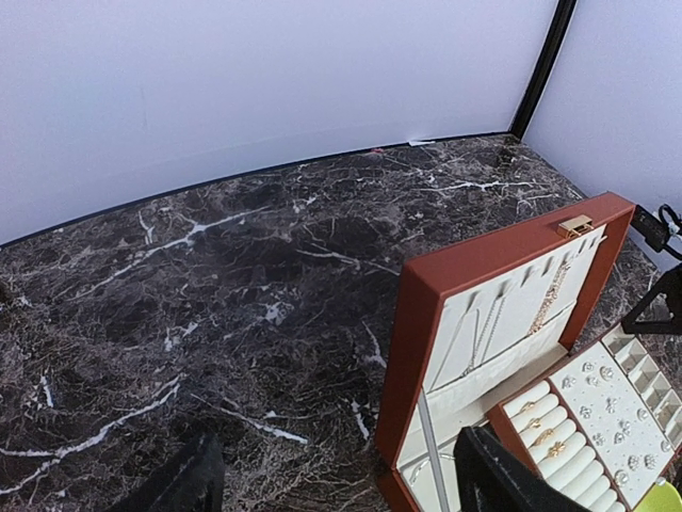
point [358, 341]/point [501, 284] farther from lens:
point [358, 341]
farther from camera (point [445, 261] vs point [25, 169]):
point [25, 169]
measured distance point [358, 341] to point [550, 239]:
23.4 centimetres
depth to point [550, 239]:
18.4 centimetres
